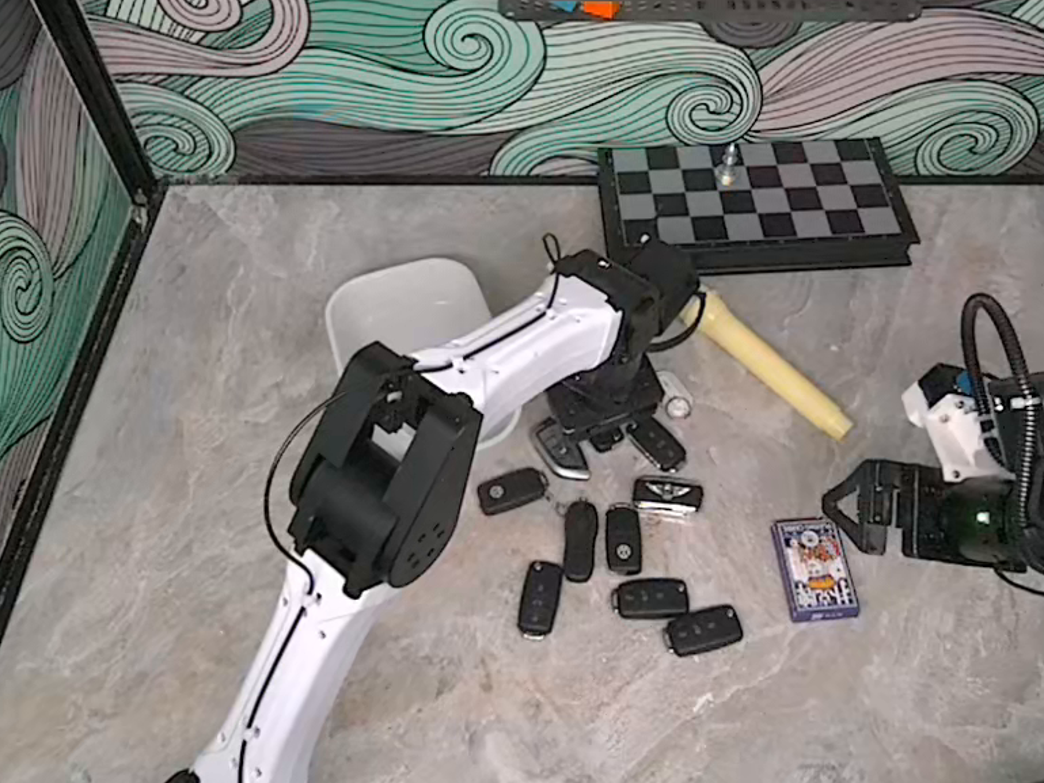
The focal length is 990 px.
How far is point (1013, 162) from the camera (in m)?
1.27
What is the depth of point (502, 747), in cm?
81.7
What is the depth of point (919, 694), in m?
0.84
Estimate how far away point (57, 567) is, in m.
0.92
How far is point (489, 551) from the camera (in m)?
0.93
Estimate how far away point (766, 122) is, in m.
1.21
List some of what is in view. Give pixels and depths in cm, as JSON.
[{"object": "black VW key fob", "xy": [524, 486], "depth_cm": 95.9}, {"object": "black VW flip key", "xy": [626, 535], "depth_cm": 92.5}, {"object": "blue playing cards box", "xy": [811, 551], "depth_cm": 90.3}, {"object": "black silver chessboard", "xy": [697, 206], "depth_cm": 116.4}, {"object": "black Bentley key fob", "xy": [653, 493], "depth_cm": 95.2}, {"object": "black plain key fob", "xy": [581, 517], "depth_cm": 93.6}]
